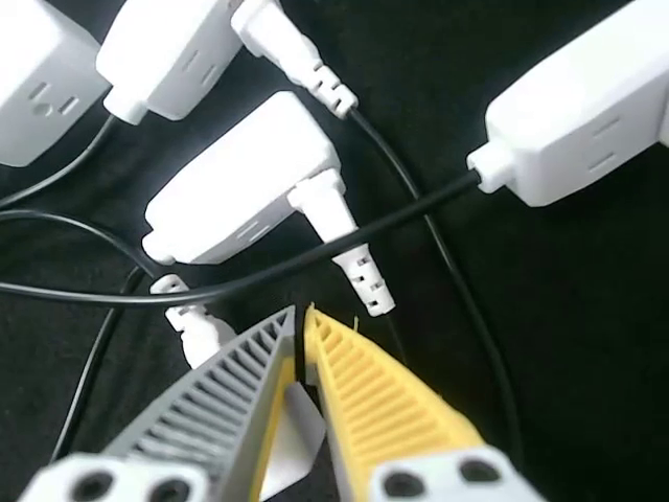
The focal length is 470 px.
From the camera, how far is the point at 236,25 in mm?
126

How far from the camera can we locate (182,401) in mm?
90

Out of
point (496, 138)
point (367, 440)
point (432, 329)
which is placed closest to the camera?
point (367, 440)

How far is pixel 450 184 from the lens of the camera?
0.112 metres

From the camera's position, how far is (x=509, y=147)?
10.5 cm

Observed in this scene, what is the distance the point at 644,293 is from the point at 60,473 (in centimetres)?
13.3

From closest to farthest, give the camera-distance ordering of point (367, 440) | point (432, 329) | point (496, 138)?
1. point (367, 440)
2. point (496, 138)
3. point (432, 329)

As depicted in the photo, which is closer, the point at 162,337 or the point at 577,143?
the point at 577,143

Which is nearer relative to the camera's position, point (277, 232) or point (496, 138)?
point (496, 138)

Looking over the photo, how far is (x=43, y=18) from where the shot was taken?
5.02 inches

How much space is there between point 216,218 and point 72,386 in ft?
0.259

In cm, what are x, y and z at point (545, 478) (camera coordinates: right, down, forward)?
(5.7, 6.0, 12.2)

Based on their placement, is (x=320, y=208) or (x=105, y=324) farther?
(x=105, y=324)

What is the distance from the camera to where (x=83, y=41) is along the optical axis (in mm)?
132

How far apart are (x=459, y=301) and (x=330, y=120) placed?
64mm

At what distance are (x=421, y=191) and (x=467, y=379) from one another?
0.172 ft

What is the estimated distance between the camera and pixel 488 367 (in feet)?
0.417

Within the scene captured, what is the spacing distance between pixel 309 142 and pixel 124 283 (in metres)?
0.076

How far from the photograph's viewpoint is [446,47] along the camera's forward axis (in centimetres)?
13.7

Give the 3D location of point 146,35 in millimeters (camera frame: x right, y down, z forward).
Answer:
(-46, -54, 123)

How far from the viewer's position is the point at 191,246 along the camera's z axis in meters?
0.116

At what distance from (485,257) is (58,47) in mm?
129

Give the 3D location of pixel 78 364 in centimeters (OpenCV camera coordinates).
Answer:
(-7.6, 3.7, 14.8)
